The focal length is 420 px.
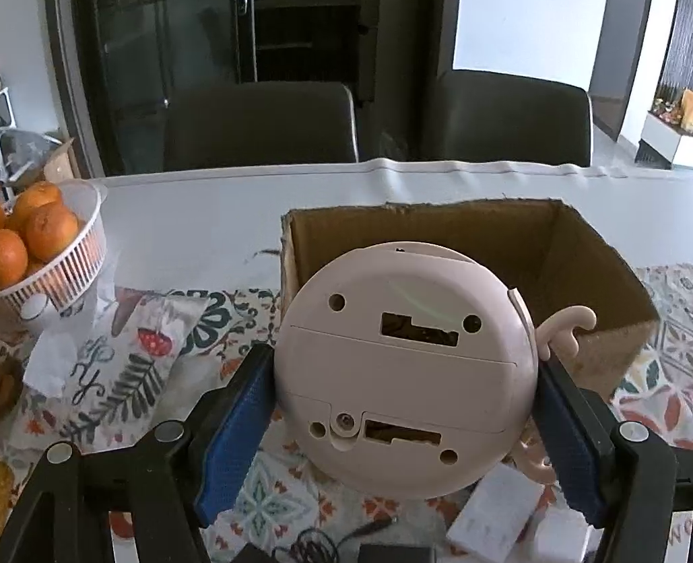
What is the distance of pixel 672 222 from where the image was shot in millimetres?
538

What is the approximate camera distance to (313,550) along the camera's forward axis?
0.24 metres

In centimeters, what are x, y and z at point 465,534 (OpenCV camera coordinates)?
(7.7, 18.2, 24.7)

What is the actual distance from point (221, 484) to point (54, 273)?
1.453 ft

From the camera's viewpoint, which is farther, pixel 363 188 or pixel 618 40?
pixel 618 40

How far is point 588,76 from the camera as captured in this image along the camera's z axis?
129.0cm

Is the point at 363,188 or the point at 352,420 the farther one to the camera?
the point at 363,188

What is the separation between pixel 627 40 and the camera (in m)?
2.43

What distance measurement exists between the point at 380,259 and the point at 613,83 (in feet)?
12.88

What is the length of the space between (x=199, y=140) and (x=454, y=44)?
100.8 cm

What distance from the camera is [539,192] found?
605 millimetres

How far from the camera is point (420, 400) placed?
0.09 m

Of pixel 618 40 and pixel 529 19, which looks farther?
pixel 618 40

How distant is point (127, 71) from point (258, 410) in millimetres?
1763

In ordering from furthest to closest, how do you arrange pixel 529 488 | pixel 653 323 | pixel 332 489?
pixel 332 489
pixel 529 488
pixel 653 323

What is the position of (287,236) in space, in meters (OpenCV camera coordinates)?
(-0.041, -0.030, 0.280)

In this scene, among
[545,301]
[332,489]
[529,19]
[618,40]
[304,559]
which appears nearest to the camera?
[304,559]

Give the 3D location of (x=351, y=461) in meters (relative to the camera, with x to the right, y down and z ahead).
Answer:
(0.000, 0.045, 0.096)

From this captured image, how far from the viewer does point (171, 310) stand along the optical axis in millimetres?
374

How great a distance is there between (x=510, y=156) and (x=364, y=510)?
0.78 meters

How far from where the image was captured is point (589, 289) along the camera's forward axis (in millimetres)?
293

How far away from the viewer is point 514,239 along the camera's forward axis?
351mm

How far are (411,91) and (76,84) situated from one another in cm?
142.4
